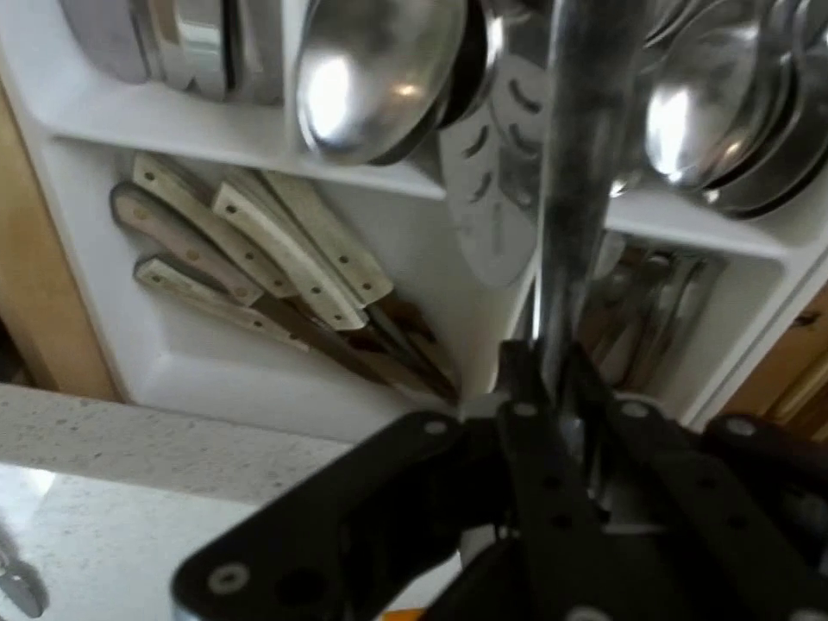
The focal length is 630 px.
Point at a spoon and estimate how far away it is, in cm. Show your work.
Location: (379, 44)
Edges: (297, 82), (446, 82)
Apparent span = 446 - 297 = 149 px
Physical span: about 5.8 cm
Depth = focal length * physical span / apparent span = 630 * 5.8 / 149 = 24.5 cm
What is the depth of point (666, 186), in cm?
27.5
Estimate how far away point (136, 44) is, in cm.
28.5
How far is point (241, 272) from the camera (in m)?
0.372
